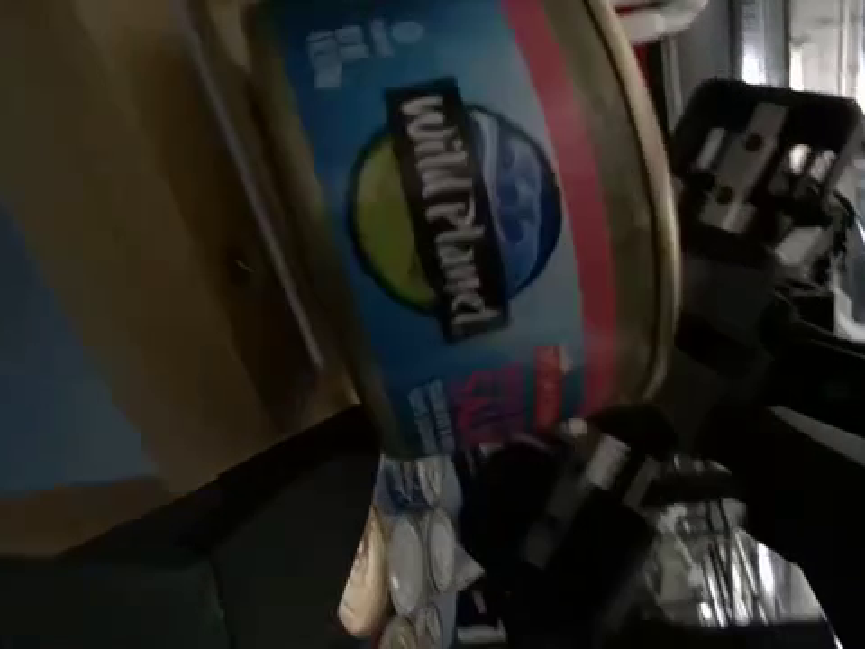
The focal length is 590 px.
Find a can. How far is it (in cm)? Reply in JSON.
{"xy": [462, 125], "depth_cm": 7.2}
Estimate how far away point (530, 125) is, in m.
0.073
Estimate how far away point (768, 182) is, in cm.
18.6
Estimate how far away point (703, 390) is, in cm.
18.1
